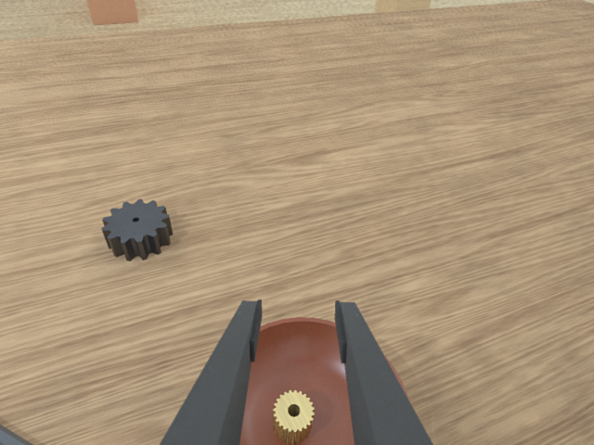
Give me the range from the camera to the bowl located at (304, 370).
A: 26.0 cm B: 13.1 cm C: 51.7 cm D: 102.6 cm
A: 26.0 cm
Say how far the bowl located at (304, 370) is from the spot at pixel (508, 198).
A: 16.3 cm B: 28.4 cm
B: 28.4 cm
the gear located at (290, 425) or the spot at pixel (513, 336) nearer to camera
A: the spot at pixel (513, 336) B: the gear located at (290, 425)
B: the gear located at (290, 425)
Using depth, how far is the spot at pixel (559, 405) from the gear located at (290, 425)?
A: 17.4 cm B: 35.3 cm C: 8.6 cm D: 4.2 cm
A: 17.4 cm
